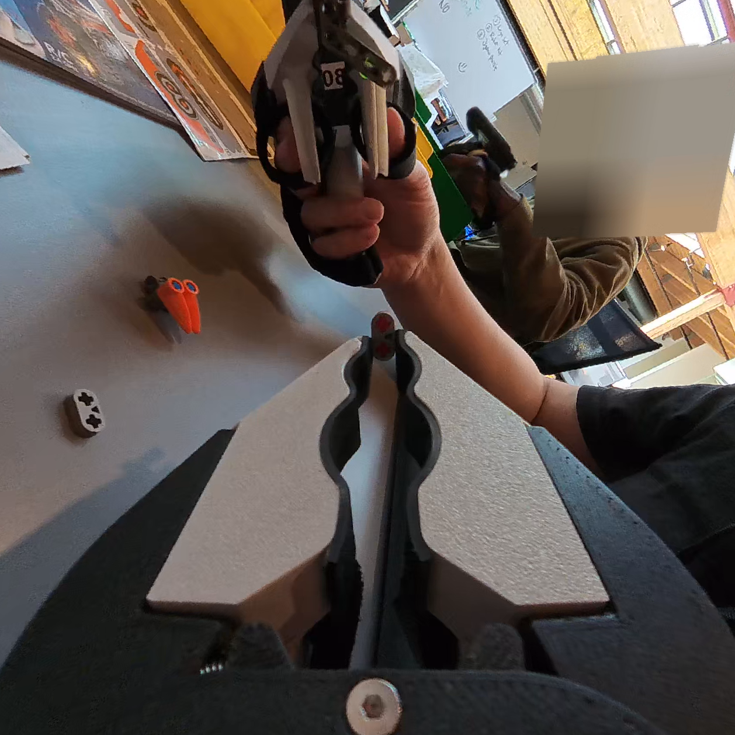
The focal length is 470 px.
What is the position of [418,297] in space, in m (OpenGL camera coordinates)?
(0.040, 0.053, -0.363)

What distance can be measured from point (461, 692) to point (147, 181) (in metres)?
0.272

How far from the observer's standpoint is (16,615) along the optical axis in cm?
11.7

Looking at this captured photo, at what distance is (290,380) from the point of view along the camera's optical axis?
27.0 cm

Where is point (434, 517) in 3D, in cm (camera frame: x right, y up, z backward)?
(1.1, -2.4, -7.5)

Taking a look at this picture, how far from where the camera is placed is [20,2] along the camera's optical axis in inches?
9.26

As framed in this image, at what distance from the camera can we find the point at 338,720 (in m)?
0.049

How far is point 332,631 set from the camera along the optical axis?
0.620 feet

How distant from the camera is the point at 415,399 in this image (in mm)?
104

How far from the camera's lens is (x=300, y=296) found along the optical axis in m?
0.335

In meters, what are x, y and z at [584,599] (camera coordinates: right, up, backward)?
(0.030, -0.032, -0.062)

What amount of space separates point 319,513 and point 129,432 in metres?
0.118

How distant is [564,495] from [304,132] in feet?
0.690

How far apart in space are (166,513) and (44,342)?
11.4cm

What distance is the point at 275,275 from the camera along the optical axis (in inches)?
12.52

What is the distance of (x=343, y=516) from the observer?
0.250 ft
